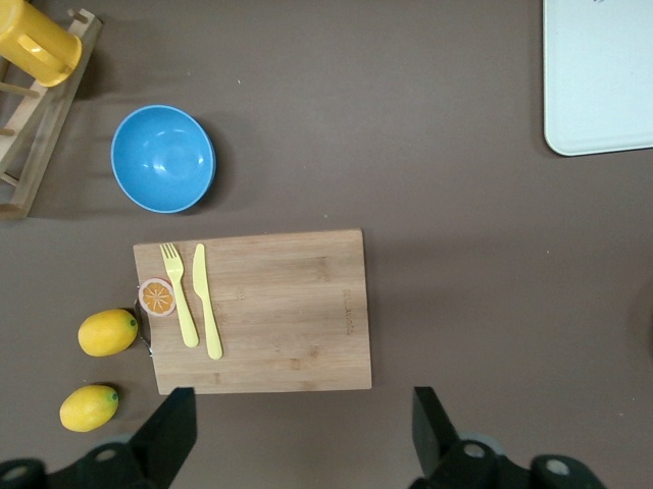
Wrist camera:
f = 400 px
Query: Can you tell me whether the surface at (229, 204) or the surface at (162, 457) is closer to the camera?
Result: The surface at (162, 457).
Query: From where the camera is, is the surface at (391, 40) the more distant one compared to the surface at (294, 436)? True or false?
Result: False.
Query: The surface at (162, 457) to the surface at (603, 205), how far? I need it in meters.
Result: It's about 0.587 m.
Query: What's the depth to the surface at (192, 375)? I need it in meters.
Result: I'd estimate 0.599 m.
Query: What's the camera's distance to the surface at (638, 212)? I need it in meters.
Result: It's 0.517 m away.
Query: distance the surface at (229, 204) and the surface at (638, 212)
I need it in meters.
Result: It's about 0.551 m.
